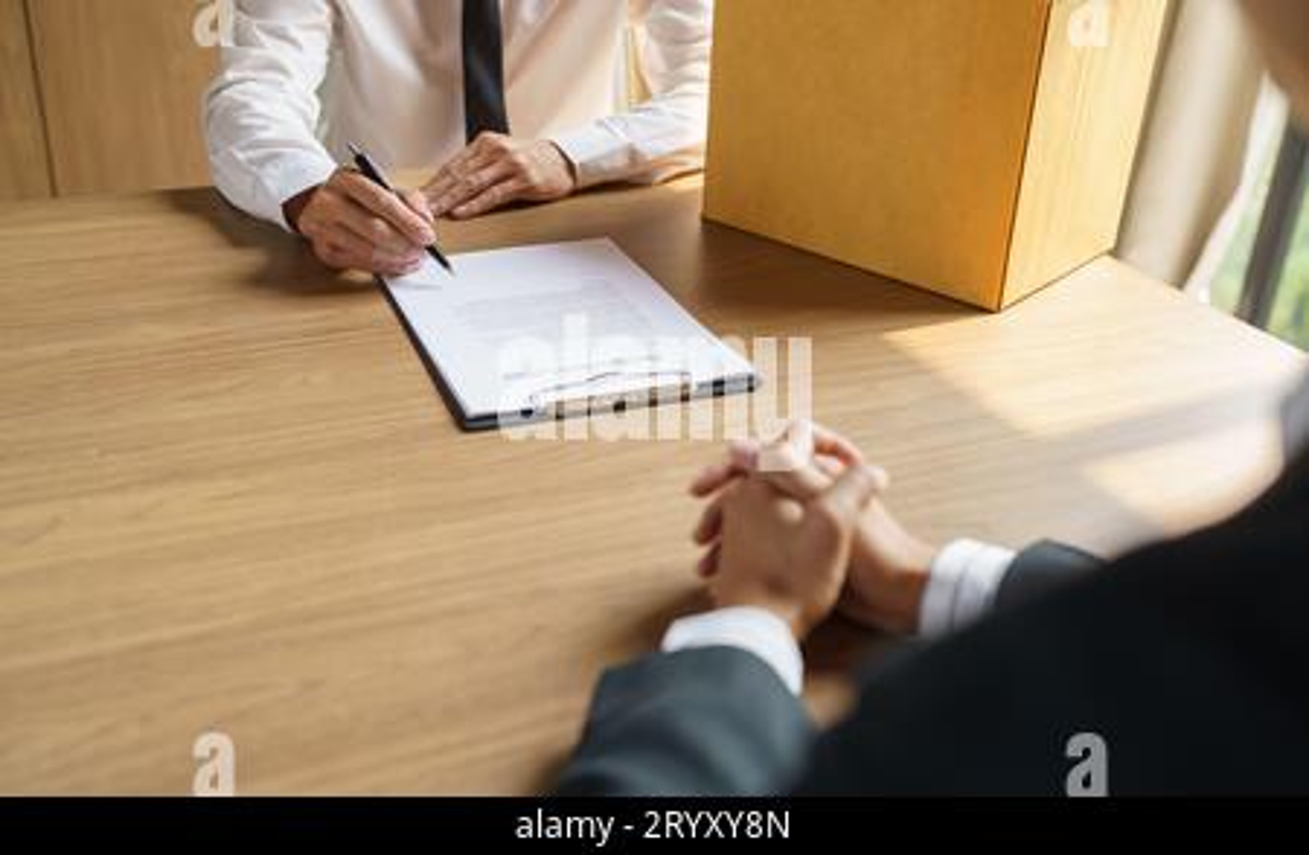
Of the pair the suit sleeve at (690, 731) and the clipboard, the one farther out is the clipboard.
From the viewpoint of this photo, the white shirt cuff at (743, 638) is 116 cm away.
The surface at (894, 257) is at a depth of 165 cm.
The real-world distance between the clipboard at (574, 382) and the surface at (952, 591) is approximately 36 cm.
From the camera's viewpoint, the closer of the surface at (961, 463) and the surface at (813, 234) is the surface at (961, 463).
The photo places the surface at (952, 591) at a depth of 121 cm.
